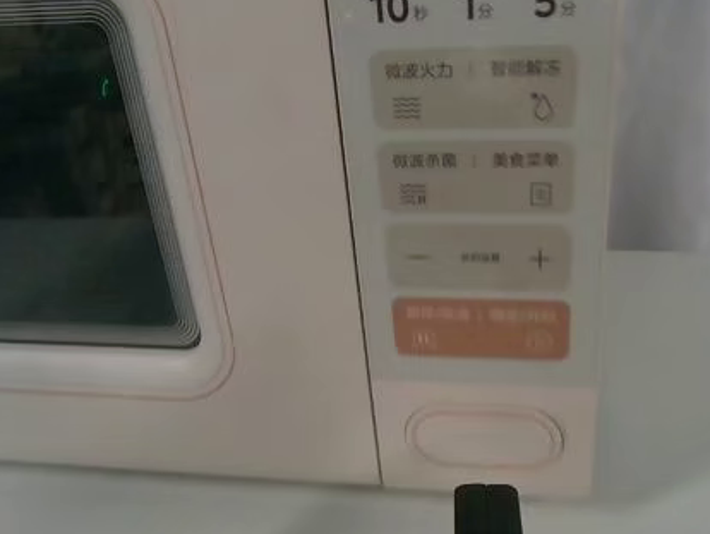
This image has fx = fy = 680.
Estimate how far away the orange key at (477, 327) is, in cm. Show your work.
True size ≈ 5.8 cm
Edge pixels: (394, 325), (567, 331)
Size in the image = √((567 − 394)² + (331 − 325)²) = 173 px
Depth = focal length × true size / size in the image = 680 × 5.8 / 173 = 22.8 cm
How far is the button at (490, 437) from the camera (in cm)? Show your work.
True size ≈ 5.7 cm
Edge pixels: (407, 437), (561, 437)
Size in the image = 561 − 407 = 154 px
Depth = focal length × true size / size in the image = 680 × 5.7 / 154 = 25.2 cm
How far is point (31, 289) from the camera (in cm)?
25.2
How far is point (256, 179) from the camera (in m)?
0.214
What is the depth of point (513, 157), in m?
0.199
